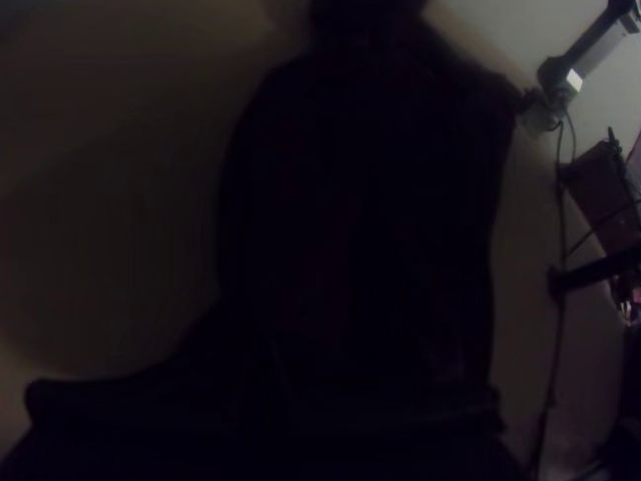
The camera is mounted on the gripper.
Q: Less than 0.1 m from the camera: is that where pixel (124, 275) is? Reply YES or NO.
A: NO
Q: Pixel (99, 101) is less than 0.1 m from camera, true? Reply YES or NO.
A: NO
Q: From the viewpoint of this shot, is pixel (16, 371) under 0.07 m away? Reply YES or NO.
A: NO
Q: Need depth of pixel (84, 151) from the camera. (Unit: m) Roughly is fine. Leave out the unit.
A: 0.21
